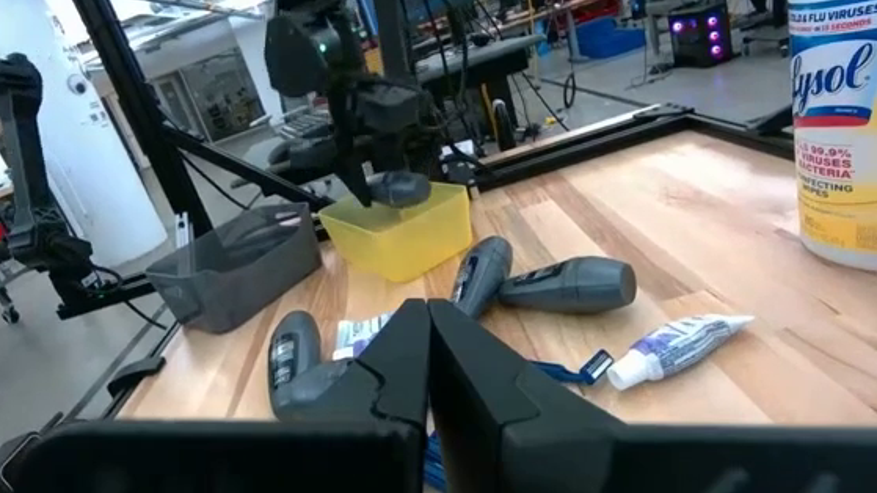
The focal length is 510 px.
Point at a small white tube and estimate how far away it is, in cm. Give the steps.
Location: (680, 344)
Edge pixels: (668, 323), (688, 364)
Span in pixels = √((688 - 668)² + (364 - 323)²) = 46 px
Real span ≈ 2.8 cm
Depth = focal length × real span / span in pixels = 510 × 2.8 / 46 = 31.0 cm
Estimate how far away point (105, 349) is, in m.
3.117
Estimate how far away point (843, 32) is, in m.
0.300
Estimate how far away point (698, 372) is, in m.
0.312
